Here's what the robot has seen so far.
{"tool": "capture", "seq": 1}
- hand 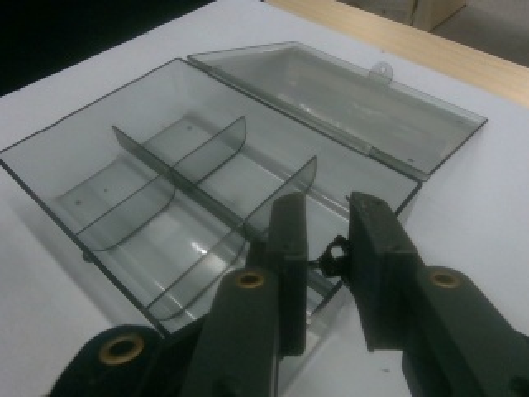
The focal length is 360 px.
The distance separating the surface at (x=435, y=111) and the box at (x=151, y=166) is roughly 207 millimeters.
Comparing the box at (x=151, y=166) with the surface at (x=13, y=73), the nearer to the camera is the box at (x=151, y=166).
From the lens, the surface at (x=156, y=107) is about 258 millimeters away.
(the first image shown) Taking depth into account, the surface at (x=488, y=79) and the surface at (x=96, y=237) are 356 millimeters apart.
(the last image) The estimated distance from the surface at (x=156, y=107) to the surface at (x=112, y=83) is 89 millimeters.
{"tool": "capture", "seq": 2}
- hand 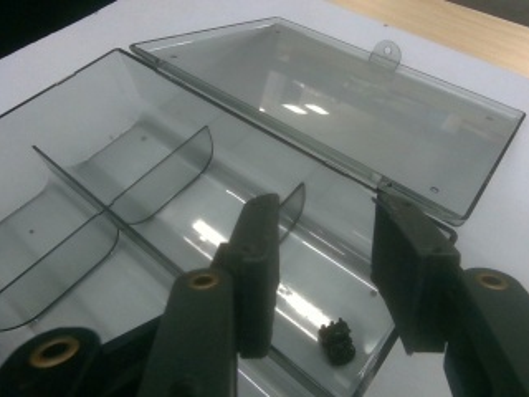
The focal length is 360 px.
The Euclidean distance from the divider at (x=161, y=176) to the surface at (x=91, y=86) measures 65 millimeters.
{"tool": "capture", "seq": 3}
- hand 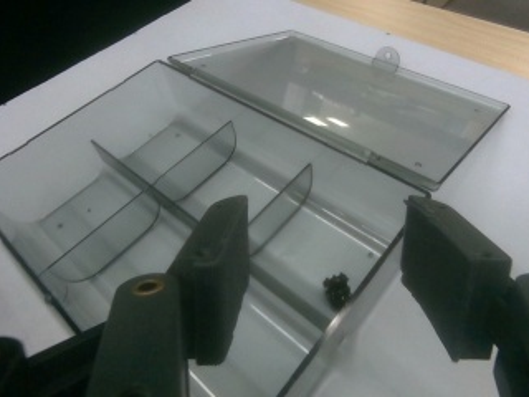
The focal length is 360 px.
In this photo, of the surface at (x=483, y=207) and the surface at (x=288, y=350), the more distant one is the surface at (x=483, y=207).
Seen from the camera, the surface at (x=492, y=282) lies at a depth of 64 millimeters.
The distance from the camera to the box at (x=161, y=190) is 200 millimeters.
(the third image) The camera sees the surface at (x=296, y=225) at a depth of 191 millimeters.
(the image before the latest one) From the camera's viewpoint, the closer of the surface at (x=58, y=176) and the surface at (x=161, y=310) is the surface at (x=161, y=310).
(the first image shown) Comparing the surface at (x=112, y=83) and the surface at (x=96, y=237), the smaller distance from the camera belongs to the surface at (x=96, y=237).
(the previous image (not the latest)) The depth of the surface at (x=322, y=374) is 131 millimeters.
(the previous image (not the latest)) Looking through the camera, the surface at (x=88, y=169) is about 204 millimeters away.
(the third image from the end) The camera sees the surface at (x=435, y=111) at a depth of 262 millimeters.
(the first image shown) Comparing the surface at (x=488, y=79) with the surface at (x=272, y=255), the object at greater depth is the surface at (x=488, y=79).
